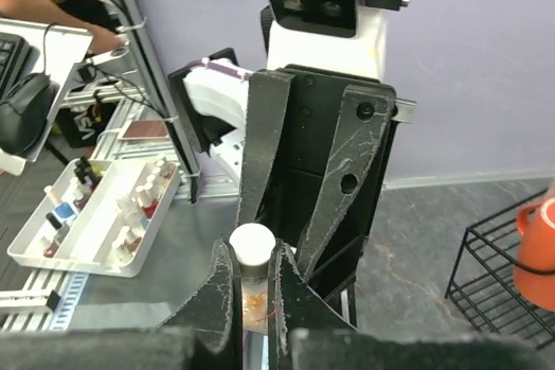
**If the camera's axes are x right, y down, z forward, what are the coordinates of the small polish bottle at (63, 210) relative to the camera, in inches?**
(-15.9, 1.2, 32.4)

